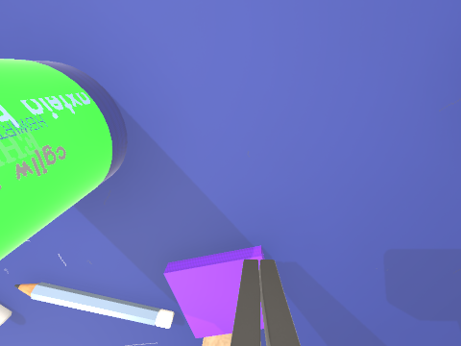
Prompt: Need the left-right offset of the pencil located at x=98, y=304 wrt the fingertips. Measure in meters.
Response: The left/right displacement of the pencil located at x=98, y=304 relative to the tool tip is 0.104m left.

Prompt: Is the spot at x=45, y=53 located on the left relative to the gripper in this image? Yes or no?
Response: yes

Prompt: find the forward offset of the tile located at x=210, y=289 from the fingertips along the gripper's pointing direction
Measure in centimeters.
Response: To be level with the tile located at x=210, y=289, the gripper must still advance 1.2cm.

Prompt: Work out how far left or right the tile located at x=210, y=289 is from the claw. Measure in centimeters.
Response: Lining my fingers up with the tile located at x=210, y=289 takes a sideways move of 2.8cm left.

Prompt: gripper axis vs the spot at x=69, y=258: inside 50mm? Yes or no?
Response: no

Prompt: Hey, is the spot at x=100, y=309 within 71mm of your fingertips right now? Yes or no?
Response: no

